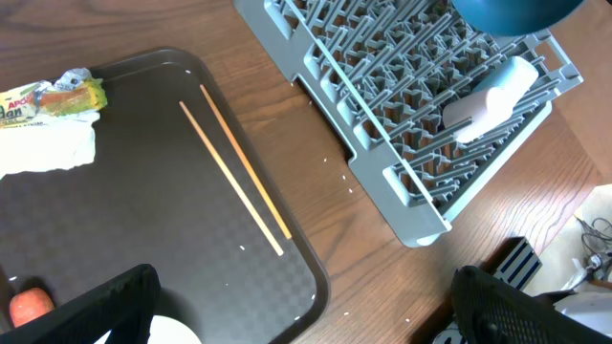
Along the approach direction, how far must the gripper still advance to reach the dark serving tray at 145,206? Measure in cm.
Approx. 23.8 cm.
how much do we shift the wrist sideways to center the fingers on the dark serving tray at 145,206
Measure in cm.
19.2 cm to the left.
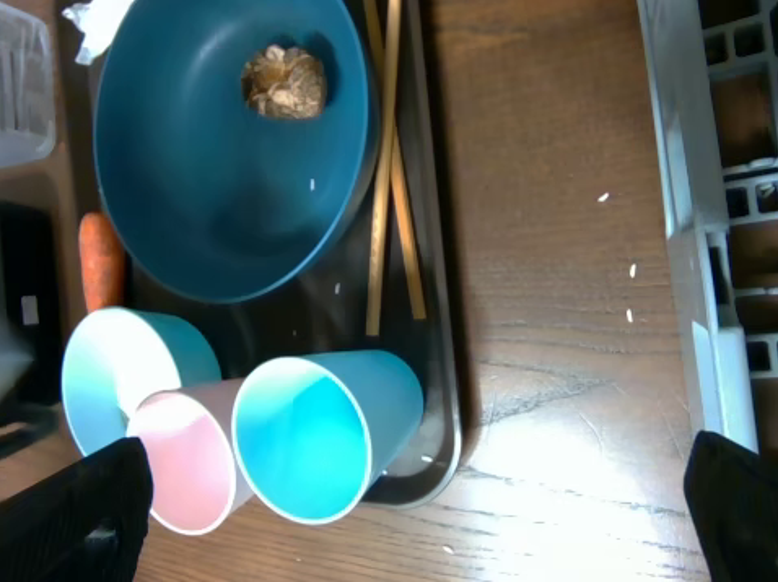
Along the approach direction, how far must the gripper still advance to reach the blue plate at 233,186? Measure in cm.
Approx. 27.3 cm.
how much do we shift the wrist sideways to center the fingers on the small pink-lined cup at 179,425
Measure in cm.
13.5 cm to the left.
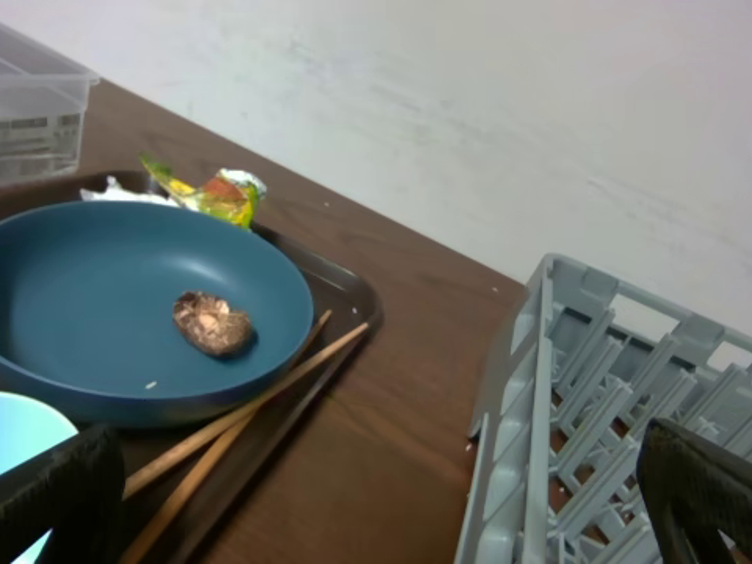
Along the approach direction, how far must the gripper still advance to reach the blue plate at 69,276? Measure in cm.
Approx. 24.2 cm.
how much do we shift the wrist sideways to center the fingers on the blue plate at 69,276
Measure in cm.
21.5 cm to the left.
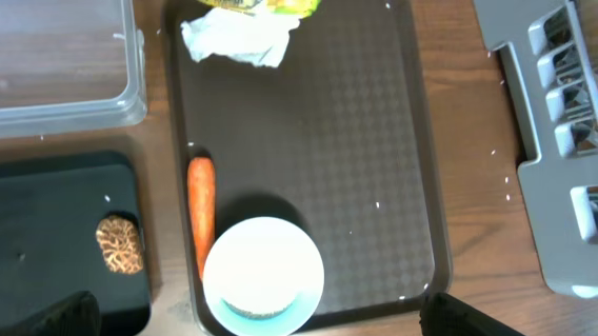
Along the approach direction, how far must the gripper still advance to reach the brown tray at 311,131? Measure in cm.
Approx. 32.2 cm.
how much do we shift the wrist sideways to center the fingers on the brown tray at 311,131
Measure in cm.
5.6 cm to the right.
